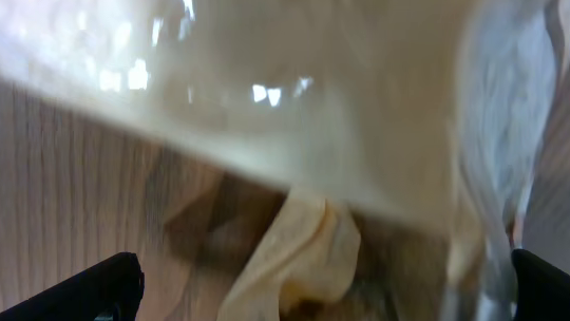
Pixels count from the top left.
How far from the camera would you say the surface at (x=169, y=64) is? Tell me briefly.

The camera is separated from the surface at (x=169, y=64) by 8.4cm.

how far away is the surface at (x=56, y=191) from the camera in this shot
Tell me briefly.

Measured from the camera, the surface at (x=56, y=191) is 9.8cm away.

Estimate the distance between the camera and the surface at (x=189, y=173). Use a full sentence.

The distance between the lens and the surface at (x=189, y=173) is 10.0cm.

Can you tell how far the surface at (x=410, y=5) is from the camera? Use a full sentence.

In this image, the depth of the surface at (x=410, y=5) is roughly 8.1cm.

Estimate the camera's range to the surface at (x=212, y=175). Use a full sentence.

The range from the camera to the surface at (x=212, y=175) is 10.1cm.

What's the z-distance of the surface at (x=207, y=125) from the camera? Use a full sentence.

The estimated depth of the surface at (x=207, y=125) from the camera is 9.3cm.

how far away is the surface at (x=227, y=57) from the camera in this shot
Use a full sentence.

The z-distance from the camera to the surface at (x=227, y=57) is 8.5cm.

